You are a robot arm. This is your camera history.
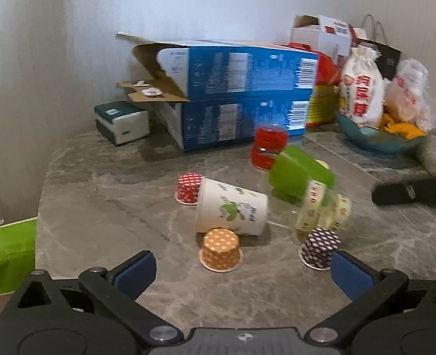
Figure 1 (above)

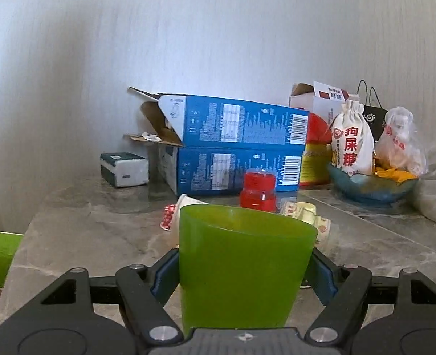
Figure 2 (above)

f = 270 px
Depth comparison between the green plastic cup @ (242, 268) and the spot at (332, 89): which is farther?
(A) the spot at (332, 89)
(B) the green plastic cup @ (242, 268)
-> (A)
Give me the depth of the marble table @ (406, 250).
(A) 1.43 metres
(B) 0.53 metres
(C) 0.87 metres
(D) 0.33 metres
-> (D)
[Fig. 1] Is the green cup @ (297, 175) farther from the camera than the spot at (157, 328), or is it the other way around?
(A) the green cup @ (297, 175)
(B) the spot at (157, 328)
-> (A)
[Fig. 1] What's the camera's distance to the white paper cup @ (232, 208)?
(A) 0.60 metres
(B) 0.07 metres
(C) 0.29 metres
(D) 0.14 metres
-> (C)
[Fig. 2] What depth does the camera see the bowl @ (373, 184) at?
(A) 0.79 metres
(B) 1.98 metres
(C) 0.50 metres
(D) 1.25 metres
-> (C)
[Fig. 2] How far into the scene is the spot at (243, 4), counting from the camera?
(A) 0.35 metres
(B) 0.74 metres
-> (B)
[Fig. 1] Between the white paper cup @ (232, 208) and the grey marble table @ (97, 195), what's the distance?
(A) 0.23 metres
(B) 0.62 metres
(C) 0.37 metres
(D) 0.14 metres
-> (A)
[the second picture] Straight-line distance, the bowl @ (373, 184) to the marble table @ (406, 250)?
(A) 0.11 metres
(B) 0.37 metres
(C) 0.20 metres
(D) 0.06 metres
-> (C)
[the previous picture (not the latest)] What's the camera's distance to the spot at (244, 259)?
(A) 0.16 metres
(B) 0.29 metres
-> (B)
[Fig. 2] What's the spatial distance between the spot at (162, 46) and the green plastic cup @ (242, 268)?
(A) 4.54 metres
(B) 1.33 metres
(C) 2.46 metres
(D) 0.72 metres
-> (D)
